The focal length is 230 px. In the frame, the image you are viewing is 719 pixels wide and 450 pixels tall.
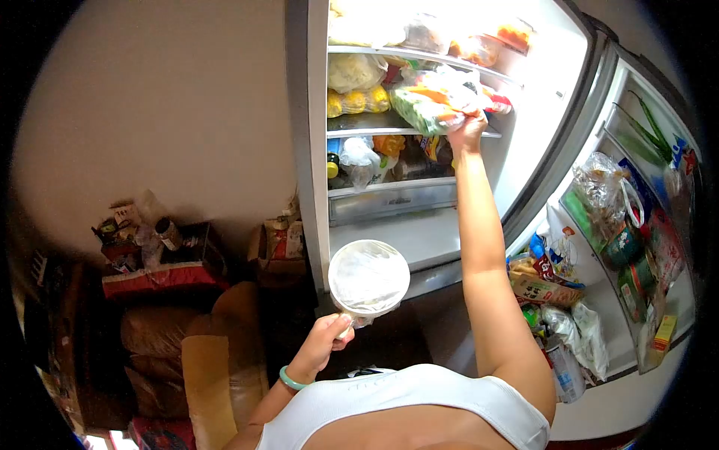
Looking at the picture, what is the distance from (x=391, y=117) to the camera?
42.4 centimetres

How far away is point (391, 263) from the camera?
0.438 metres

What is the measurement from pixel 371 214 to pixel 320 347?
32.7 cm

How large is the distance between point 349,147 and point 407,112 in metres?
0.117

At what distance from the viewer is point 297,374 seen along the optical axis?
1.058 ft

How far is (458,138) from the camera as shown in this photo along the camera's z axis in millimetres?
361

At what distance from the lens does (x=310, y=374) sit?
0.329 meters

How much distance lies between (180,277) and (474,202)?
3.889 feet

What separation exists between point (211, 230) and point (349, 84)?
94.2 cm

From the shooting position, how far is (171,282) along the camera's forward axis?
2.680 feet

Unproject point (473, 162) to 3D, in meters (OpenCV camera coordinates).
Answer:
(0.206, -0.105, 0.357)

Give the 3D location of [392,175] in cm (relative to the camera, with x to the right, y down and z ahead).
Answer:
(10.4, -13.3, 64.5)

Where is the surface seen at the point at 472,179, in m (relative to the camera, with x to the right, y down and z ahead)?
(0.199, -0.073, 0.355)

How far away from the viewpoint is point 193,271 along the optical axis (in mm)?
870

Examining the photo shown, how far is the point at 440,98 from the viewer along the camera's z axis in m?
0.333

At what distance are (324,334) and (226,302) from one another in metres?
0.601

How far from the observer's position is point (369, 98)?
1.305 feet
